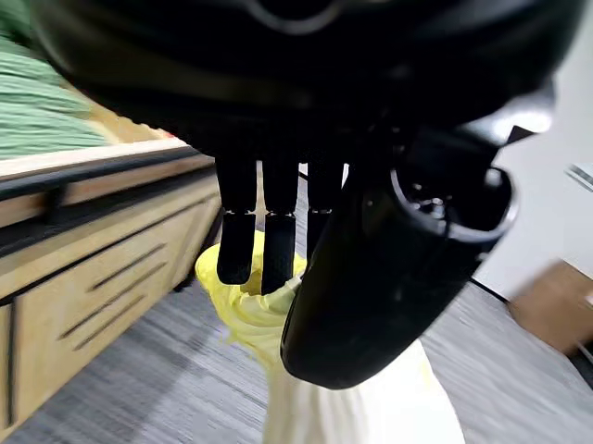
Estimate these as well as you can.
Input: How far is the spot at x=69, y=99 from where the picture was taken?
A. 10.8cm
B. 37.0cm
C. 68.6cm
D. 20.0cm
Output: B
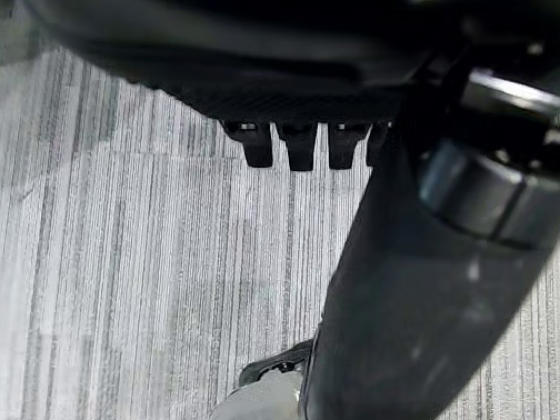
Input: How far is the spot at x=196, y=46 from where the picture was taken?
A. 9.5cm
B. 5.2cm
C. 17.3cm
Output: B
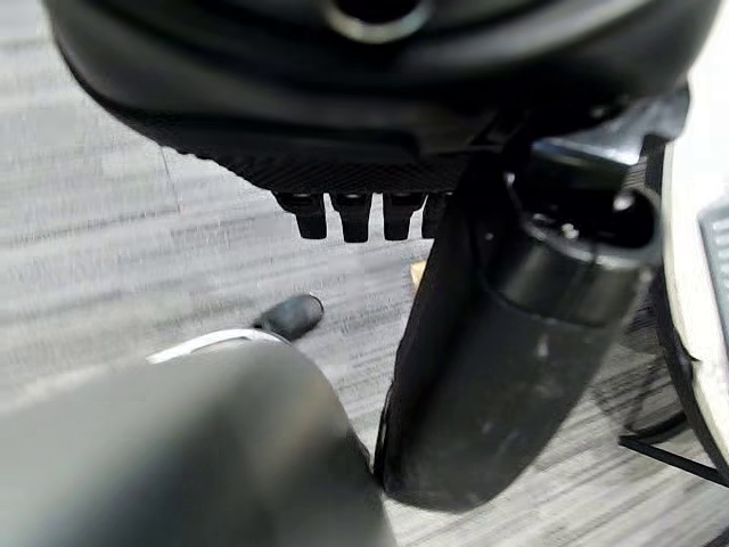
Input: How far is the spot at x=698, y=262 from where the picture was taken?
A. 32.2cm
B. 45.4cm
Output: A
